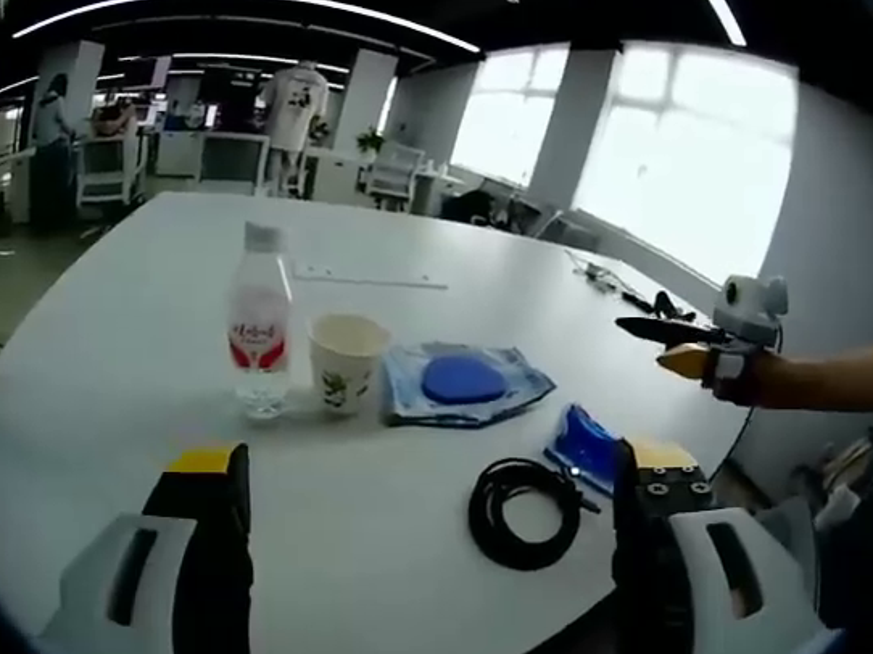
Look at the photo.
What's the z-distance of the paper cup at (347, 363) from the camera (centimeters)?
~27.4 centimeters.
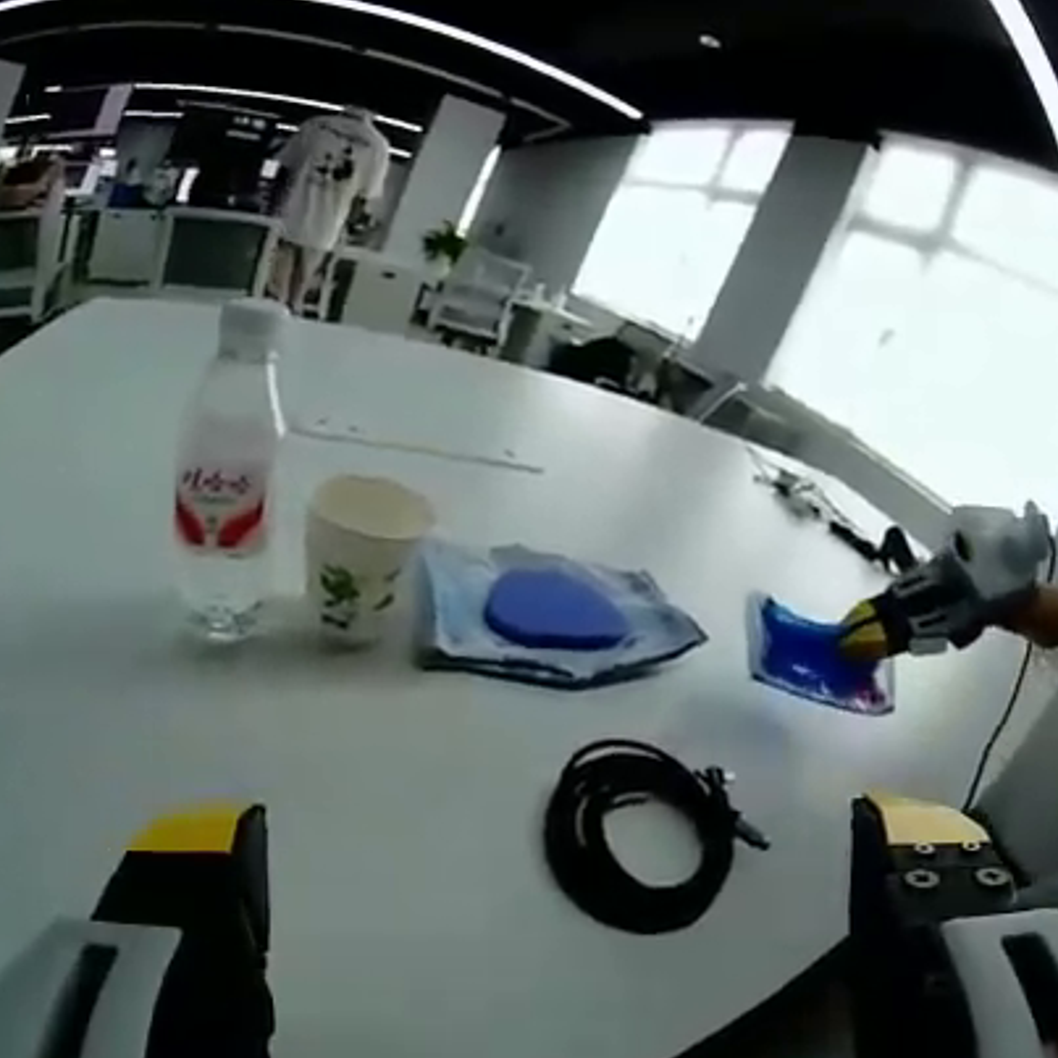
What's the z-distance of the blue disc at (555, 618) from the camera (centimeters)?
~38.6 centimeters.
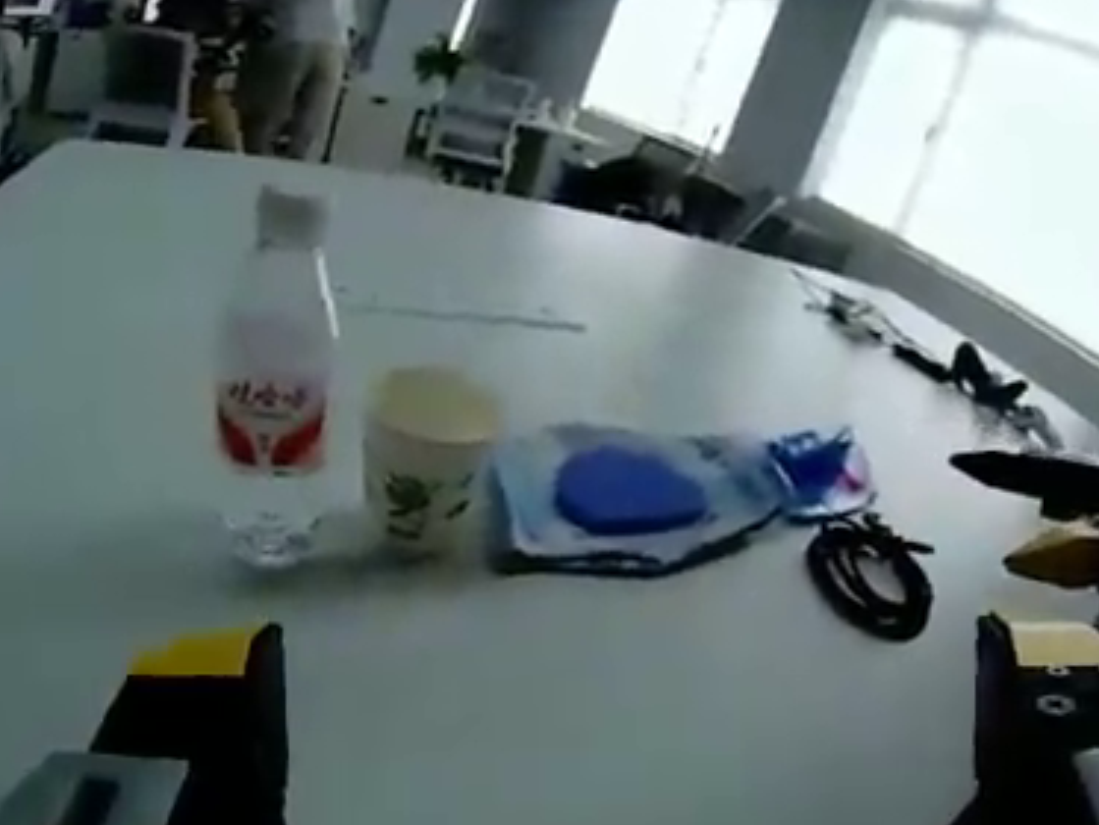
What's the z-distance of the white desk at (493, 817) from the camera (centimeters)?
~18.7 centimeters.
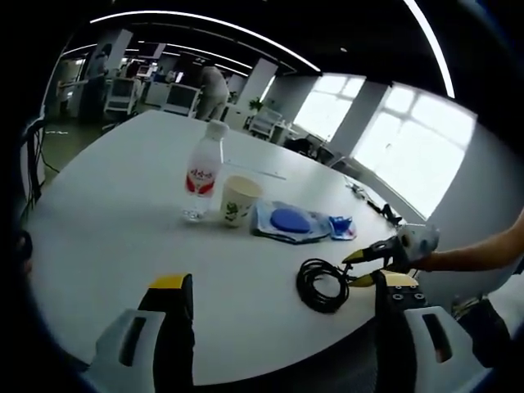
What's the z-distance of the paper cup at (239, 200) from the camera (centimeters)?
~29.1 centimeters.
